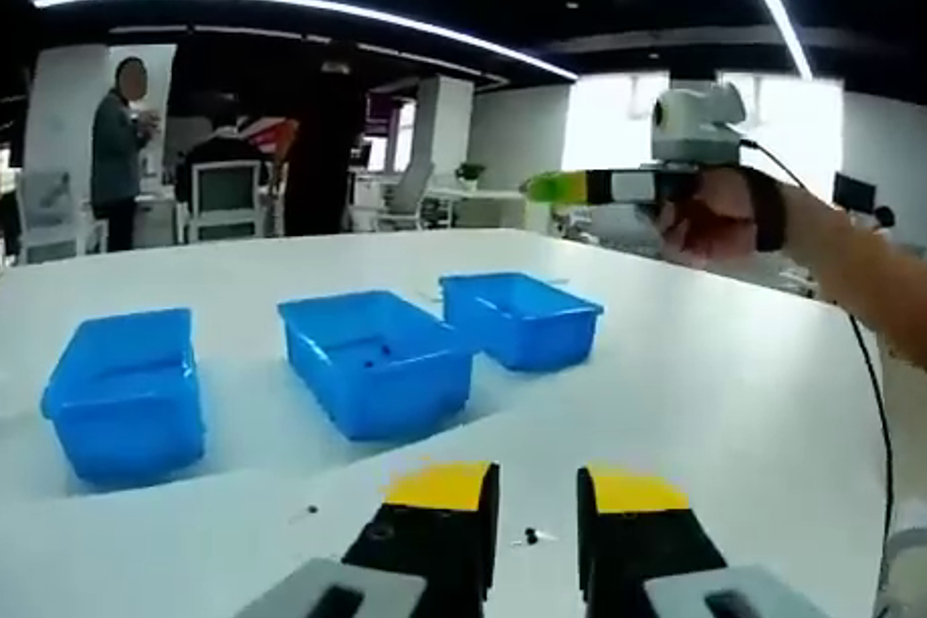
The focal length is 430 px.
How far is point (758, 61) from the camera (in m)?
3.77
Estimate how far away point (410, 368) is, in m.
0.28
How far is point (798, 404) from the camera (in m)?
0.35
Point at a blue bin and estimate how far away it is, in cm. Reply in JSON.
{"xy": [532, 326], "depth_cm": 39.5}
